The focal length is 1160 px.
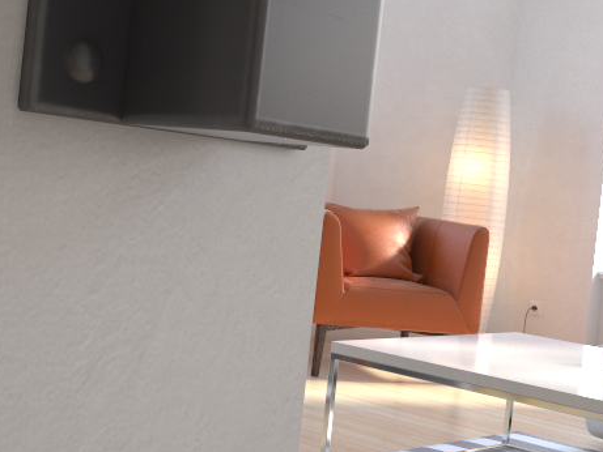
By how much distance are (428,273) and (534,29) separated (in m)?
1.76

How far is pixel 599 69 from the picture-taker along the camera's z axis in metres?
6.55

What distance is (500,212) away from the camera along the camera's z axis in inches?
253

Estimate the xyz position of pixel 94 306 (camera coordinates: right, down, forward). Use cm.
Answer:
(-6, 2, 34)

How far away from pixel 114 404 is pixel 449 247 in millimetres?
5580

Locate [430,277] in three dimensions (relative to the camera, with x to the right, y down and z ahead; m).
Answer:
(0.66, 0.26, 5.99)

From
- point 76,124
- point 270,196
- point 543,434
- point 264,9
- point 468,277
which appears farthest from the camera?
point 468,277

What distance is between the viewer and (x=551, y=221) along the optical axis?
6.70 meters

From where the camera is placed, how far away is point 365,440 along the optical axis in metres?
4.24

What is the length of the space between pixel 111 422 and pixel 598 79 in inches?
256

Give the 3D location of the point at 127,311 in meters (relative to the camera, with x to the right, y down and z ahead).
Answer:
(-0.05, 0.03, 0.35)

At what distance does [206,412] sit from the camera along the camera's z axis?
0.38 meters

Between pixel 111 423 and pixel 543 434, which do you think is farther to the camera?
pixel 543 434

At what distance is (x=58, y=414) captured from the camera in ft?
1.10

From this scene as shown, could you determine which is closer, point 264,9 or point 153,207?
point 264,9

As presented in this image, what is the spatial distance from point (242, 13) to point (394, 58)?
6.64 m

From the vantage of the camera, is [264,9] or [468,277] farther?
[468,277]

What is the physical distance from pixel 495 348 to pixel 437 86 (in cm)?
335

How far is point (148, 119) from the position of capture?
0.33m

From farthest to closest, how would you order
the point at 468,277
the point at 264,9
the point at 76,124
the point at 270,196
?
the point at 468,277
the point at 270,196
the point at 76,124
the point at 264,9

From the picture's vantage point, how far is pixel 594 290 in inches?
258

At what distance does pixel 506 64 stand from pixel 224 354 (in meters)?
6.71

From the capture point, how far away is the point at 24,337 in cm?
32
